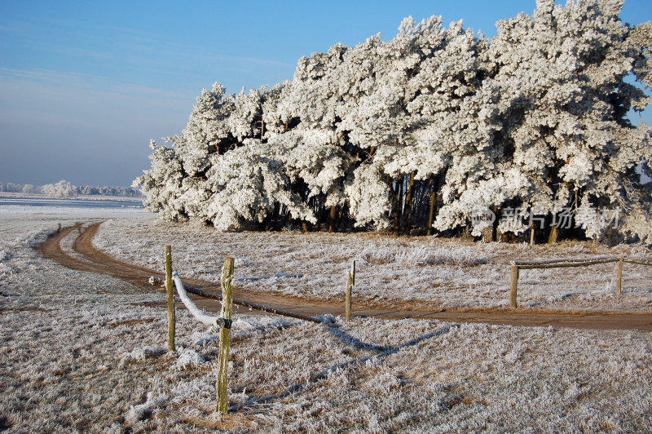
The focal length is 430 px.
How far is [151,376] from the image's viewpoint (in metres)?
7.60

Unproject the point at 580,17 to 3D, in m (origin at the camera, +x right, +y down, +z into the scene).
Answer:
(16.58, -12.97, 28.20)

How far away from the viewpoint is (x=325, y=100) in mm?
35781

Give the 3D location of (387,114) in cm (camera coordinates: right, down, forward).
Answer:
(441, -733, 3105)

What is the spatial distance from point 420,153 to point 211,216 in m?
19.0

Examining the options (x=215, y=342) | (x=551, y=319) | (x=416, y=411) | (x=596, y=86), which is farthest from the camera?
(x=596, y=86)

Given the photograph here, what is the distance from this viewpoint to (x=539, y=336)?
1017cm

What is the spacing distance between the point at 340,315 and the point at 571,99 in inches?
939

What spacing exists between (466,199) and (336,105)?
13041 mm

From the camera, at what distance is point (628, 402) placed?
6.36m

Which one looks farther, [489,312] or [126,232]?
[126,232]

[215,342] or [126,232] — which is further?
[126,232]

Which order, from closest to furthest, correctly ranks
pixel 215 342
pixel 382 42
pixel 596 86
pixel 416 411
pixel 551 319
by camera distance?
pixel 416 411
pixel 215 342
pixel 551 319
pixel 596 86
pixel 382 42

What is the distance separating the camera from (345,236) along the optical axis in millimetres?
34500

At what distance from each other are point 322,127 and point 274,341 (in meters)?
27.4

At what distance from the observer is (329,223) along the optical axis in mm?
39406

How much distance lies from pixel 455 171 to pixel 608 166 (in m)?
10.2

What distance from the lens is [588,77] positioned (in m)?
29.0

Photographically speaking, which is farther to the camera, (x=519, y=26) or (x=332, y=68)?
(x=332, y=68)

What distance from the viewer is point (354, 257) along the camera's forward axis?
23.8 m

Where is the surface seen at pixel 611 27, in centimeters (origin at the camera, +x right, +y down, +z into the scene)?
(1894, -1256, 2872)

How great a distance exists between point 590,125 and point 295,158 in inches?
805

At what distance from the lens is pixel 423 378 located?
768 centimetres
